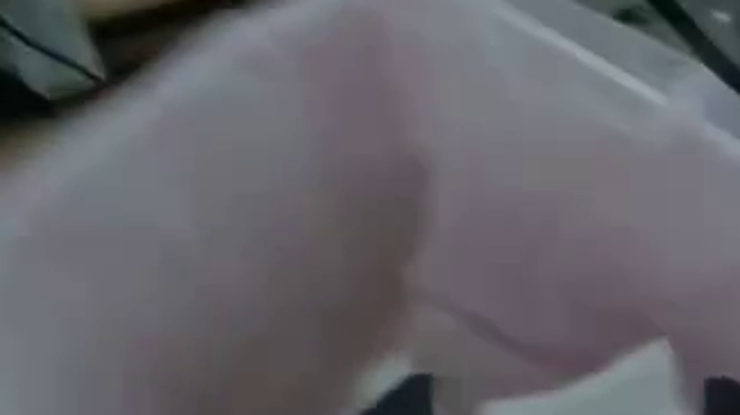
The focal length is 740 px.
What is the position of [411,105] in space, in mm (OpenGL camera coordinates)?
(15, 33, -243)

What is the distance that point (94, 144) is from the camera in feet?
0.672

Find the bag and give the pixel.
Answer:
(509, 225)

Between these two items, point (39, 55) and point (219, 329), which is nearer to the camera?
point (219, 329)

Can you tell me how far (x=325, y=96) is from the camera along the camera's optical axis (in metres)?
0.235

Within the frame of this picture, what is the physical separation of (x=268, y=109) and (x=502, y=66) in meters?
0.070

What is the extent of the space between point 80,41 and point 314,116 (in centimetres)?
42.9

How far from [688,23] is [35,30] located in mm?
1681

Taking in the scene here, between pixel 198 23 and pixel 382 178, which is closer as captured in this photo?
pixel 382 178

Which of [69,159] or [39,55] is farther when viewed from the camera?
[39,55]

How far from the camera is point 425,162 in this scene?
0.841 ft

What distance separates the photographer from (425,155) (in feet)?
0.834

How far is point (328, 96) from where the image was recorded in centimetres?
23.5

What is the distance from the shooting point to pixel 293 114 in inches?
9.11

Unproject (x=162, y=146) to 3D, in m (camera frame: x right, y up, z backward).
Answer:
(-0.055, 0.016, -0.216)

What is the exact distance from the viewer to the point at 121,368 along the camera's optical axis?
0.735ft

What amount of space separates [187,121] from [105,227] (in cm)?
3.6

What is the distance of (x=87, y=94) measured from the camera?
2.001 feet
